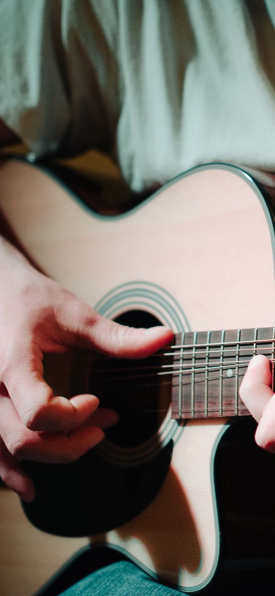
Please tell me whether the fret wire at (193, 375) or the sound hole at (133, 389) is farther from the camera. the sound hole
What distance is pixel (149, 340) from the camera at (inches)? 15.8 inches
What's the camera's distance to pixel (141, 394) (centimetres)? 45.9 centimetres
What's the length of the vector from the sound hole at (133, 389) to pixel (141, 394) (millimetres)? 7 millimetres
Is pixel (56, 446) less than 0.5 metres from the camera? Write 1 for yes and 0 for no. 1
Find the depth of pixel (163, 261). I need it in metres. 0.439 metres
